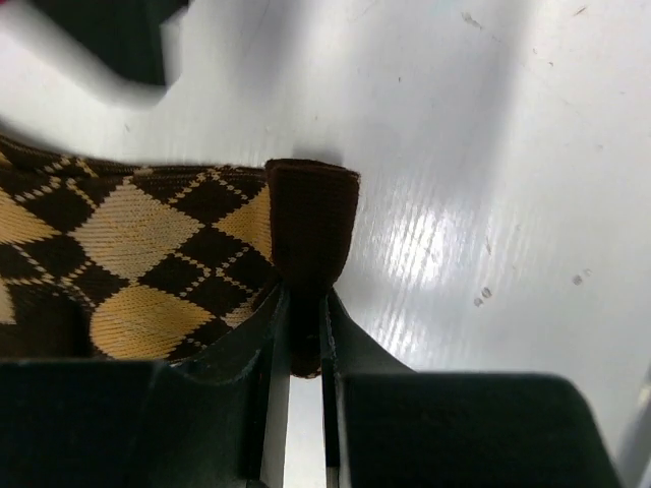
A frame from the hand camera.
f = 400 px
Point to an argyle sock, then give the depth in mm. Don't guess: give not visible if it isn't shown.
153,244, 155 millimeters

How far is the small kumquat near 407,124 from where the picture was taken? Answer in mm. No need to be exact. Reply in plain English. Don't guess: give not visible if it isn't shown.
not visible

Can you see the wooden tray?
no

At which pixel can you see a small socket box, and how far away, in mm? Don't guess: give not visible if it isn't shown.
not visible

